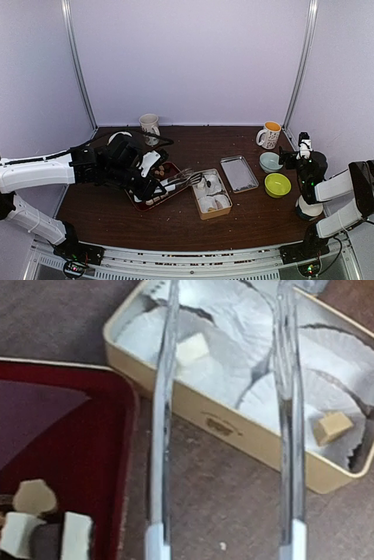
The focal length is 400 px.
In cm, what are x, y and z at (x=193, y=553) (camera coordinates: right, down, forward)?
(0.4, 8.7, 24.9)

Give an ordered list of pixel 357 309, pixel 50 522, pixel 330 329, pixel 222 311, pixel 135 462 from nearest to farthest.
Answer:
pixel 50 522 → pixel 135 462 → pixel 330 329 → pixel 222 311 → pixel 357 309

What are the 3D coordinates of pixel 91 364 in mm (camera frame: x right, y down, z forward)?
(-72, -43, 295)

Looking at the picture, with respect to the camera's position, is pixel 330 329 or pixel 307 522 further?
pixel 330 329

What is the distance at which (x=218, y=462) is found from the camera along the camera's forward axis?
10.82 inches

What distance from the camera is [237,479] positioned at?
0.891ft

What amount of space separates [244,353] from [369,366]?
103 millimetres

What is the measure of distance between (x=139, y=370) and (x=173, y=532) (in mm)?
107

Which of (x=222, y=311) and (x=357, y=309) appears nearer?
(x=222, y=311)

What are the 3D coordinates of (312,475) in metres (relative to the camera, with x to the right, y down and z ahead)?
(0.083, 0.036, 0.253)

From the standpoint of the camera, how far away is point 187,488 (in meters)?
0.27

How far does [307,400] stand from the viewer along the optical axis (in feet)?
0.95

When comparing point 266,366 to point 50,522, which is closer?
point 50,522

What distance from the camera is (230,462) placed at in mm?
276

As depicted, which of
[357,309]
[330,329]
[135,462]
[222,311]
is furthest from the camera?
[357,309]

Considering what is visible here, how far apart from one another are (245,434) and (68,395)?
12.9 cm

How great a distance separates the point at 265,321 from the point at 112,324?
12.4 centimetres

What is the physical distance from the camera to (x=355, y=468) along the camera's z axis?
0.804ft

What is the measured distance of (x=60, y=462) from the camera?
262mm

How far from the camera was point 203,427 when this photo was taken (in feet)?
0.91

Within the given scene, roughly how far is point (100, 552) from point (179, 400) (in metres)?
0.11

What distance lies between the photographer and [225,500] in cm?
26.5

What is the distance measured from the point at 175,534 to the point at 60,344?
16.9 cm
